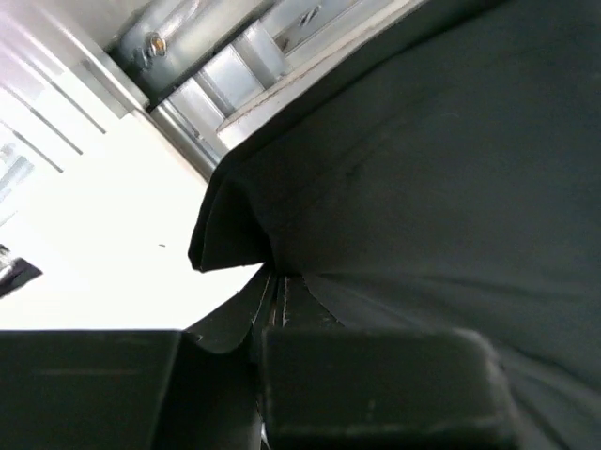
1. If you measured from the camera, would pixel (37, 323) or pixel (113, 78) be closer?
Pixel (113, 78)
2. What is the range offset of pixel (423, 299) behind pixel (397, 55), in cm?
Roughly 4.0 centimeters
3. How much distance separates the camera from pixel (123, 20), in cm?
Roughly 19.5 centimeters
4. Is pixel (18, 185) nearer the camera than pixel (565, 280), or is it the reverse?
Pixel (565, 280)
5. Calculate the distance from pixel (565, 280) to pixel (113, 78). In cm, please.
Roughly 25.9 centimeters
